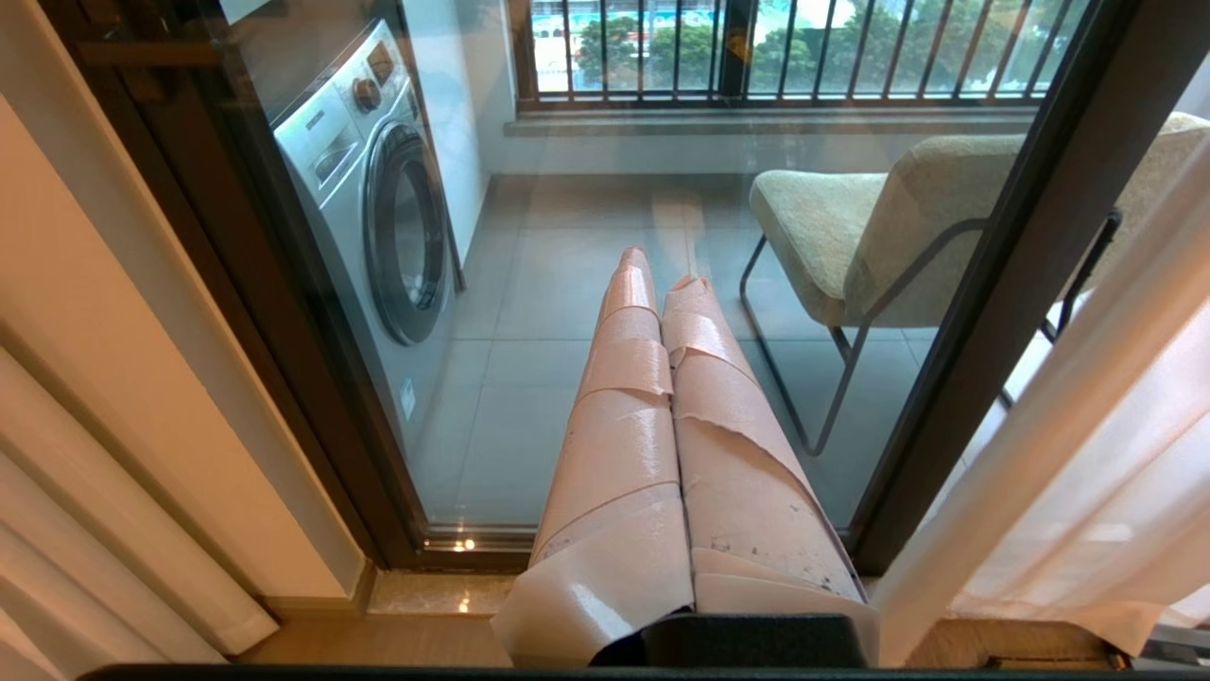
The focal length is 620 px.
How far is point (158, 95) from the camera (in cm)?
59.1
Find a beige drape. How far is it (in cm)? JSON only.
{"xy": [1064, 537], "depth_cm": 92.0}
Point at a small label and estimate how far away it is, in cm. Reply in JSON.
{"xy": [409, 389], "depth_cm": 104.1}
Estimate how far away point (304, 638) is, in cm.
127.7
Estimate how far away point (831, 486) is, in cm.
115.5
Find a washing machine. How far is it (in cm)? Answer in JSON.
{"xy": [351, 133], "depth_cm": 72.3}
